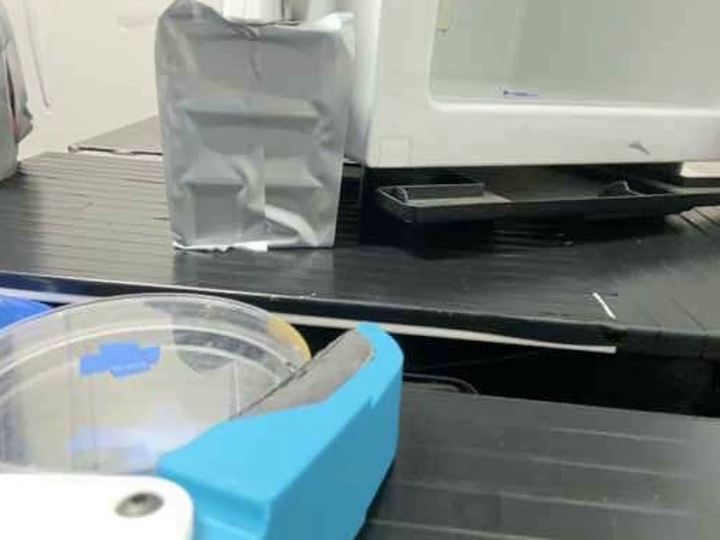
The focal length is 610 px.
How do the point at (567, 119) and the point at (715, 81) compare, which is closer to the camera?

the point at (567, 119)

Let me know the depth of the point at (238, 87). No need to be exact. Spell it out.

thirty centimetres

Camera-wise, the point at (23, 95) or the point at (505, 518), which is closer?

the point at (505, 518)

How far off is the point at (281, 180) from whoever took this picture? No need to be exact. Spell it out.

thirty-two centimetres

